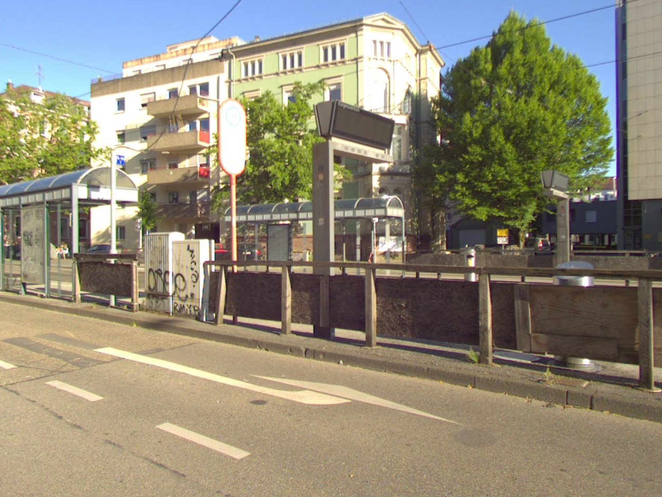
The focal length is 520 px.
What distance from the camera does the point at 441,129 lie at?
127 ft

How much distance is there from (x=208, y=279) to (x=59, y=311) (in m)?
3.93

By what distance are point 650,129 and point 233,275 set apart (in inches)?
1383

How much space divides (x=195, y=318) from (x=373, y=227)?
41.4 ft

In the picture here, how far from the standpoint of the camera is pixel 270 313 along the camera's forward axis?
759 cm

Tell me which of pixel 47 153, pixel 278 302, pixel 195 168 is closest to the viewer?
pixel 278 302

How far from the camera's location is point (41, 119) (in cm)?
3997

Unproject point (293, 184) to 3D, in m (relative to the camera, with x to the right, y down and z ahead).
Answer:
(-2.47, -4.07, 34.09)

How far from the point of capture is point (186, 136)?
3971cm

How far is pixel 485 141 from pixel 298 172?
10.5 meters

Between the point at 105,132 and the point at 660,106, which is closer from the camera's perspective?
the point at 660,106

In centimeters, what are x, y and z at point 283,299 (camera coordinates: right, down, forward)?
(-68, 69, 734)

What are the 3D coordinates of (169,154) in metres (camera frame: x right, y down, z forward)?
(-13.39, -7.54, 42.21)

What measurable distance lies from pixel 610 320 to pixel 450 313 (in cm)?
153

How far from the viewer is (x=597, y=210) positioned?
219 ft

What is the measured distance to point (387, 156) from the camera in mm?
8247

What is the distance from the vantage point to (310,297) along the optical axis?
7.22 metres

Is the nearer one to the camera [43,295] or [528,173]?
[43,295]

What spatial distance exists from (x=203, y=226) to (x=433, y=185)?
22.8m

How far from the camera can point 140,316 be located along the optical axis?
29.8 feet

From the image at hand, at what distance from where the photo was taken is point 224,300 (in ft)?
27.1

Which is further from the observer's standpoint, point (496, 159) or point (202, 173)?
point (202, 173)

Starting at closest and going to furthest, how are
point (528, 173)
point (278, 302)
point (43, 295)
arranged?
1. point (278, 302)
2. point (43, 295)
3. point (528, 173)
